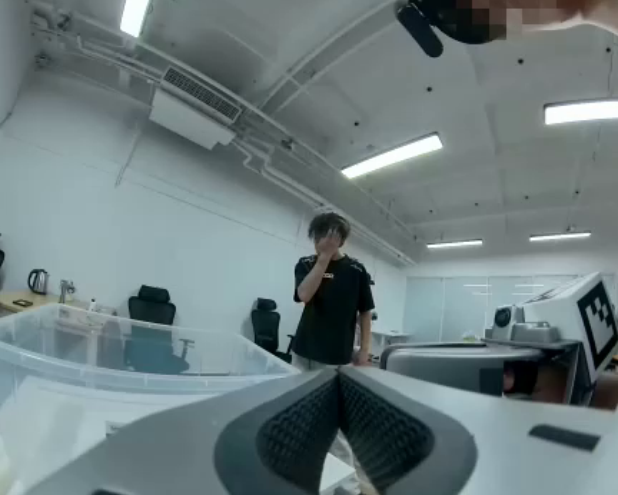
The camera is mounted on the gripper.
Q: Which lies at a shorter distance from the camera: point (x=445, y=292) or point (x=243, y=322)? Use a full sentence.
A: Of the two, point (x=445, y=292) and point (x=243, y=322), the one nearest the camera is point (x=243, y=322).
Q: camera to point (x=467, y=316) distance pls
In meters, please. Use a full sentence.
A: From the lens, point (x=467, y=316) is about 4.14 meters away.
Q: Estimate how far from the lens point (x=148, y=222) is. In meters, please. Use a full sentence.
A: Point (x=148, y=222) has a depth from the camera of 2.24 meters.
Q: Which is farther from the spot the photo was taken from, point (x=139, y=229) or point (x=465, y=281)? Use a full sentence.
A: Of the pair point (x=139, y=229) and point (x=465, y=281), the one farther out is point (x=465, y=281).
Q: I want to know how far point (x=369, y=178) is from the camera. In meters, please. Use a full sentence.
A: Point (x=369, y=178) is at a depth of 3.92 meters.
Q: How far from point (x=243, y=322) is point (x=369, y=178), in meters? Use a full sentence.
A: Measured point to point, point (x=369, y=178) and point (x=243, y=322) are 3.30 meters apart.
